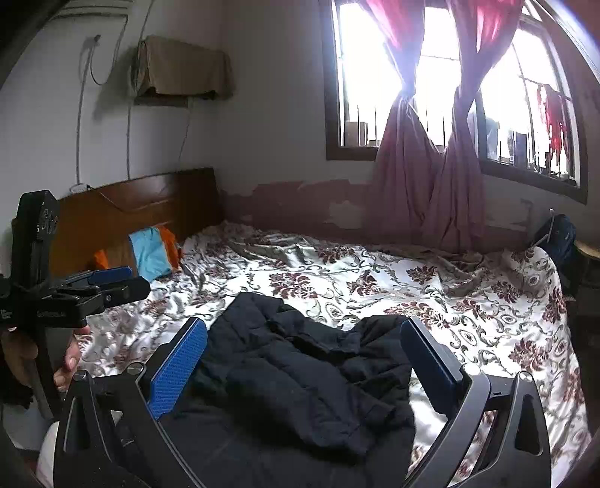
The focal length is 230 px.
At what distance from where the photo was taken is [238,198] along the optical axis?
1599mm

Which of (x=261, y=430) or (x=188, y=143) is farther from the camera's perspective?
(x=188, y=143)

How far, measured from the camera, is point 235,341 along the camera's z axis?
472mm

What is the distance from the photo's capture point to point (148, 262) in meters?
0.95

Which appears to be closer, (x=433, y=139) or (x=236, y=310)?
(x=236, y=310)

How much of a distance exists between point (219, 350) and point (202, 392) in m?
0.10

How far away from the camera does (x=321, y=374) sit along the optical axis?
0.39 m

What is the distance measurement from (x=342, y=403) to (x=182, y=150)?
1.59 meters

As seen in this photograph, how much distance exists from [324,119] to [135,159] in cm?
113.7

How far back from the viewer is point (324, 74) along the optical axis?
104.0 cm

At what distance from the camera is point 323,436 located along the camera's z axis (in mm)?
268

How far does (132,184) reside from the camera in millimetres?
981

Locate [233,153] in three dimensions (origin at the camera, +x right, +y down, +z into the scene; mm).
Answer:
(-480, -706, 1478)

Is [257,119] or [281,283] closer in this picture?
[281,283]

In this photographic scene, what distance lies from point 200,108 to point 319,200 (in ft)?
3.66

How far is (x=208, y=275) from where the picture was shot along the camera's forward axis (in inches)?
38.25

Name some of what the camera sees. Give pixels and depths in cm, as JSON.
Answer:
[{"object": "wooden headboard", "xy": [139, 210], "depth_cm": 103.6}]

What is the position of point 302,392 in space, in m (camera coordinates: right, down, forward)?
(0.002, 0.236, 0.344)
